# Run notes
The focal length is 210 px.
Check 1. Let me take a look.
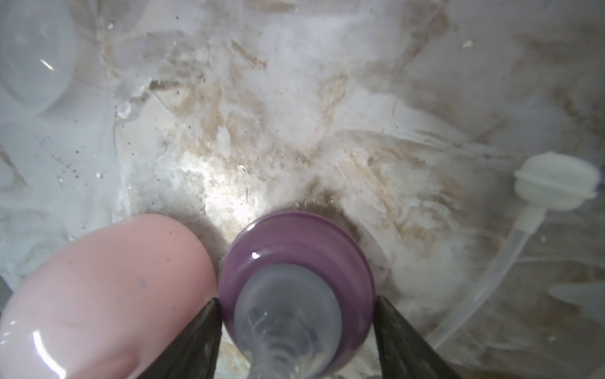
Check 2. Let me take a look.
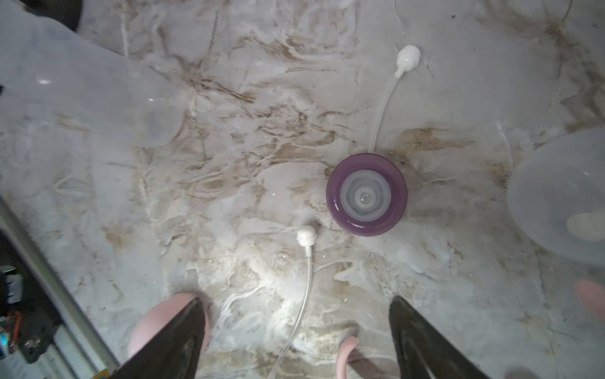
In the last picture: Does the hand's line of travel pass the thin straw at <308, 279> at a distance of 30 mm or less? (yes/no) No
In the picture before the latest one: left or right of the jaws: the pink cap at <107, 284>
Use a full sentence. Relative to my fingers, the pink cap at <107, 284> is on my left.
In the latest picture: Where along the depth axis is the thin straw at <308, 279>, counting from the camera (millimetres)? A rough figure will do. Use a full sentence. The image puts the thin straw at <308, 279> at a depth of 204 mm.
